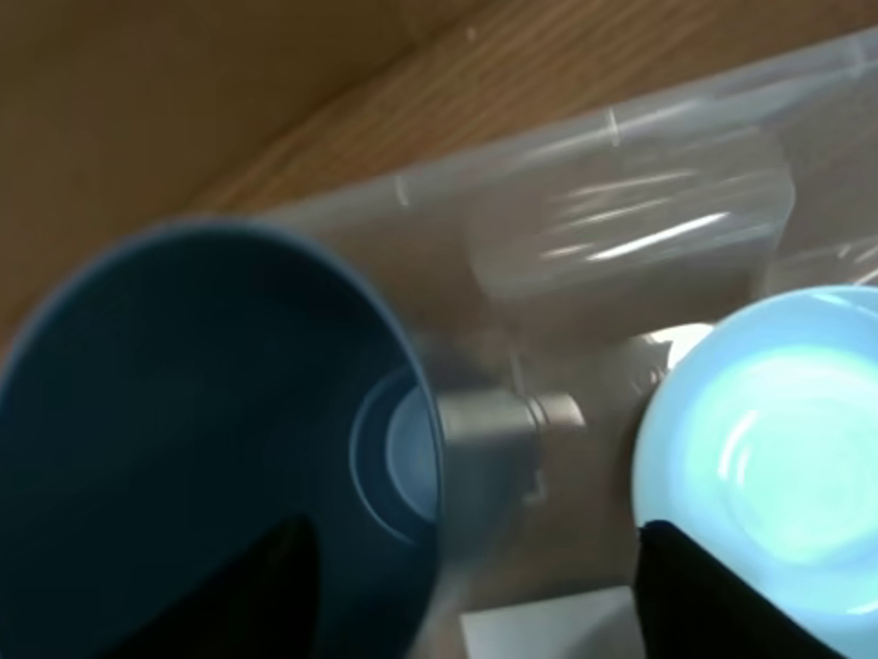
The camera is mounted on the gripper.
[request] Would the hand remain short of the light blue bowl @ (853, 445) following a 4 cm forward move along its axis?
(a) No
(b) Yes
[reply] (b)
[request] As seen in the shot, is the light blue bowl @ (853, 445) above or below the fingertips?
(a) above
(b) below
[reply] (a)
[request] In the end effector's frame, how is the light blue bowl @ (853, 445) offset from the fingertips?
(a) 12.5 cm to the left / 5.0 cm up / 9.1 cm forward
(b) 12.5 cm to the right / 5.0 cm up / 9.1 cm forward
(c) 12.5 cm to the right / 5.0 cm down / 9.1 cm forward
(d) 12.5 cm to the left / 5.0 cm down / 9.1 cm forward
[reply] (c)
